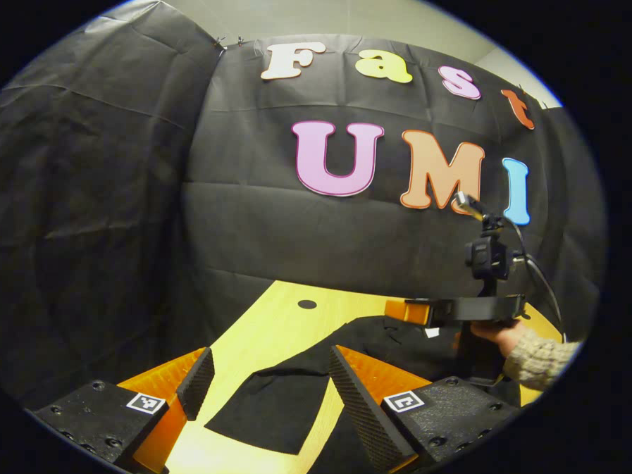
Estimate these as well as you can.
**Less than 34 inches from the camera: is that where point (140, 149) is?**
Yes

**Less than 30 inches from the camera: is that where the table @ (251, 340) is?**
Yes

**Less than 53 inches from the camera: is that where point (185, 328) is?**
Yes

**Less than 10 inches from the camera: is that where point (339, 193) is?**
No

